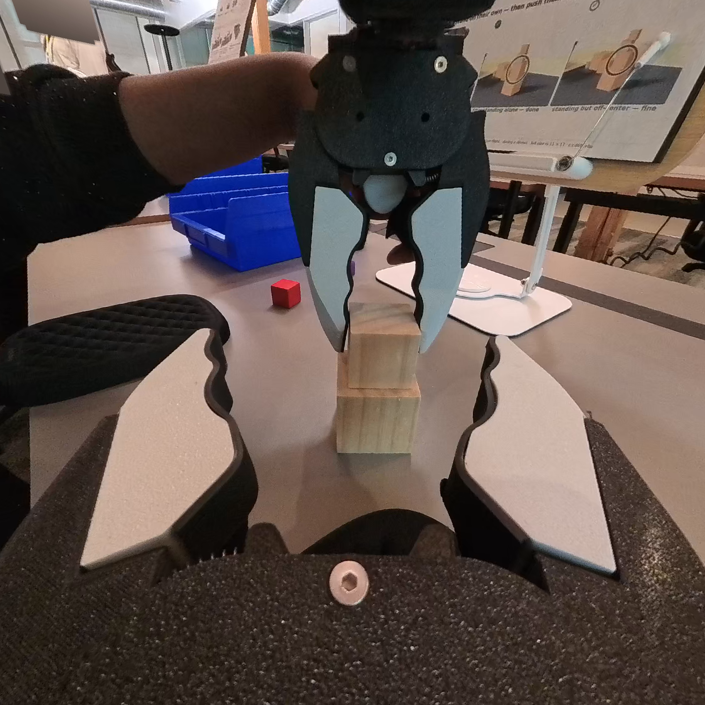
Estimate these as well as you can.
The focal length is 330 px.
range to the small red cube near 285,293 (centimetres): 39.0
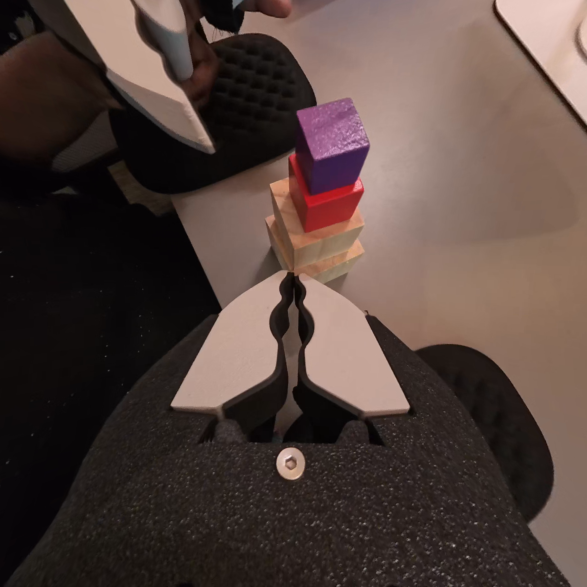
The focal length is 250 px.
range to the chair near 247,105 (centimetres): 21.9
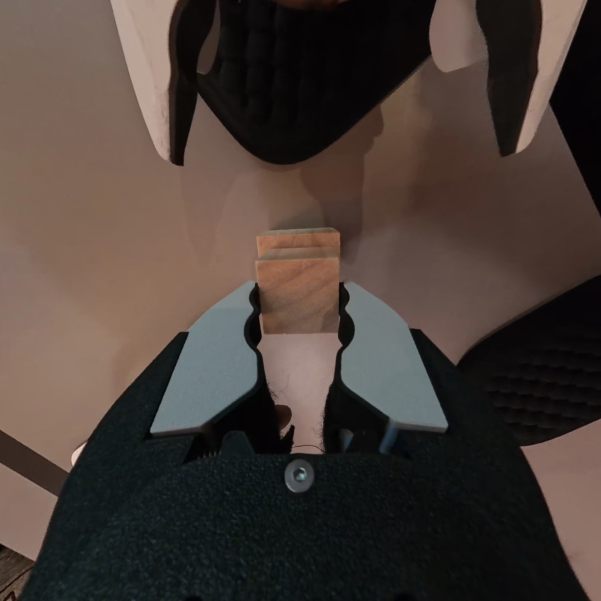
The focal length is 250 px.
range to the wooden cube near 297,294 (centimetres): 12.1
